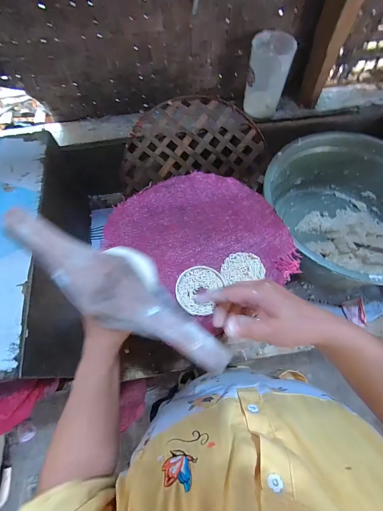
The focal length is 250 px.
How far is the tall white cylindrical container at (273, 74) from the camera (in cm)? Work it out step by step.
Edge pixels: (280, 30), (251, 117)
True span ≈ 25.6 cm
Apparent span = √((280 - 251)² + (117 - 30)²) = 92 px
Distance from the camera = focal length × true span / apparent span = 250 × 25.6 / 92 = 69.6 cm
